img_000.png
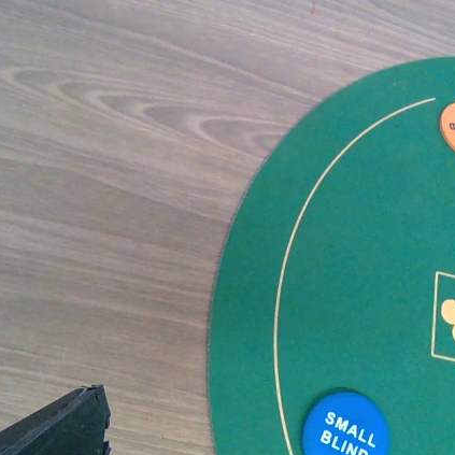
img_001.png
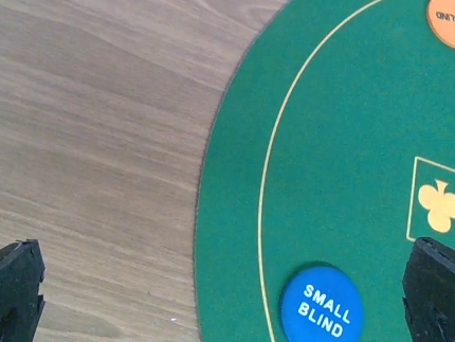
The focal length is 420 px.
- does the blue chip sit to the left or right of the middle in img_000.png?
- Right
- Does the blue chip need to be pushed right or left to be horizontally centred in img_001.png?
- Left
